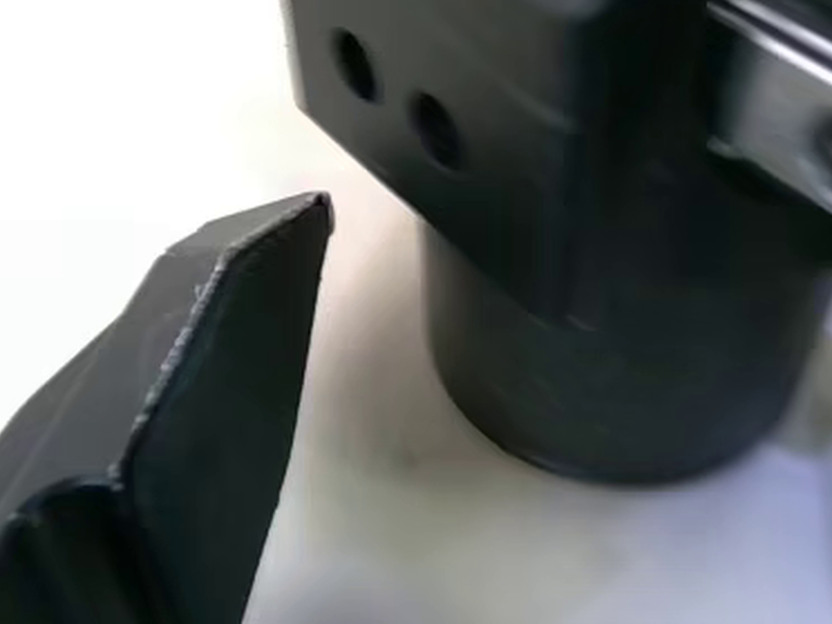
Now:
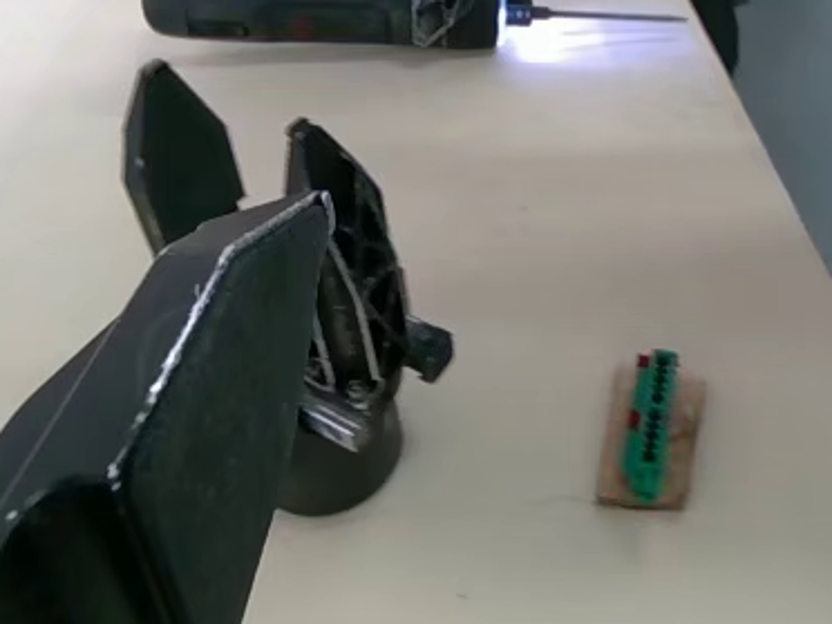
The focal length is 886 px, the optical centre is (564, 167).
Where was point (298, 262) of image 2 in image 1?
on the gripper
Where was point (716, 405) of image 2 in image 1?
out of view
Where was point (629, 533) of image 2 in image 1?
out of view
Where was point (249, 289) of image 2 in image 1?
on the gripper
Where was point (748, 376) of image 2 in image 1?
out of view
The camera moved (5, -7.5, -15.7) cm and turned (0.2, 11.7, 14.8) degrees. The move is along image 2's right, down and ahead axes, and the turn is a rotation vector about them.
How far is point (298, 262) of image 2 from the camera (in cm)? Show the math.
Same point in image 1: it moves with the camera, so can't triangulate
Depth by eye ≈ 9.0 cm
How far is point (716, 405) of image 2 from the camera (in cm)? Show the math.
Same point in image 1: out of view, so can't triangulate
Depth by eye ≈ 28.6 cm
